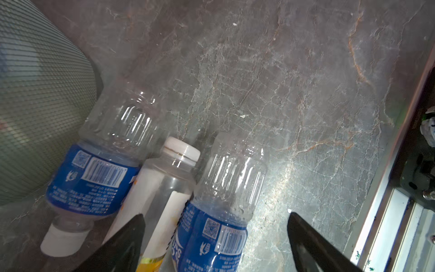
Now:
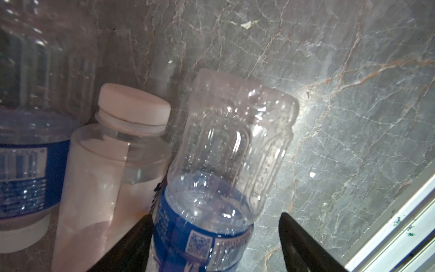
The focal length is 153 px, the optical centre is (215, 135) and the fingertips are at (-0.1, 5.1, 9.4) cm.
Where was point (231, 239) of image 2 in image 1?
[231, 228]
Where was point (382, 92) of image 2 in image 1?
[320, 157]
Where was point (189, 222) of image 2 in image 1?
[206, 213]
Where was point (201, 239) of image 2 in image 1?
[213, 223]
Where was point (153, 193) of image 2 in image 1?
[183, 205]
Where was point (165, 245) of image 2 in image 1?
[188, 233]
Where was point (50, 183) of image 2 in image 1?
[118, 193]
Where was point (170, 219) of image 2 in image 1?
[194, 213]
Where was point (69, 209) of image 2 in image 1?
[130, 210]
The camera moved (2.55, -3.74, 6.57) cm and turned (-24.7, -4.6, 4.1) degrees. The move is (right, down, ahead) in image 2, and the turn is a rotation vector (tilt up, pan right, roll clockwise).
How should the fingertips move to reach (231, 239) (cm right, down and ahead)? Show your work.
Same point in image 1: (231, 228)
Lens distortion: small
With the camera's turn undone = (231, 228) rotated by (24.7, 4.6, -4.1) degrees = (244, 152)
Parallax in y = 152 − 239 = -87 px
Pixels from centre = 152 − 135 = 17 px
Depth = (focal length × move down − pixels from centre × move ahead) / parallax = (153 × (-3.74) − 17 × 6.57) / (-87) = (-572.22 − 111.69) / (-87) = -683.91 / (-87) = 7.9 cm
Right of the camera ≈ 0.8 cm
Down from the camera ≈ 5.0 cm
Offset = (right, down, depth) − fingertips = (0.8, 5.0, 7.9) − (-0.1, 5.1, 9.4) = (0.9, -0.1, -1.5) cm
Would closing now pinch that exact spot? yes
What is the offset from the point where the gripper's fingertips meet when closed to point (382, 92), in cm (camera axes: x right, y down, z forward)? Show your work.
Same point in image 1: (320, 157)
Lens distortion: small
With the camera's turn undone = (320, 157) rotated by (24.7, 4.6, -4.1) degrees = (344, 80)
Parallax in x = 344 − 382 = -38 px
Pixels from centre = 344 − 215 = 129 px
Depth = (focal length × move right − pixels from centre × move ahead) / parallax = (153 × 2.55 − 129 × 6.57) / (-38) = (390.15 − 847.53) / (-38) = -457.38 / (-38) = 12.0 cm
Right of the camera ≈ 13.1 cm
Down from the camera ≈ -3.2 cm
Offset = (right, down, depth) − fingertips = (13.1, -3.2, 12.0) − (-0.1, 5.1, 9.4) = (13.2, -8.3, 2.6) cm
Would closing now pinch that exact spot? no
